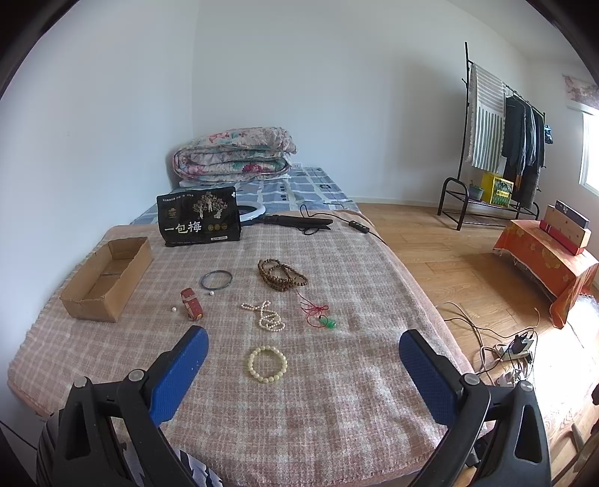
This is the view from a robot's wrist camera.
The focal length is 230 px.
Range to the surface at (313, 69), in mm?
1304 millimetres
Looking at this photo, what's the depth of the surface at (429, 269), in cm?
109.8 centimetres
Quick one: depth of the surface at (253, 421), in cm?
22.8 centimetres
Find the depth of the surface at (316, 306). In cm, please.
40.2 centimetres
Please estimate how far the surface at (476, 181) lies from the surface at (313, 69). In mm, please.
1734 millimetres
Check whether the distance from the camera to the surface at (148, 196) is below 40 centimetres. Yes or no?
no
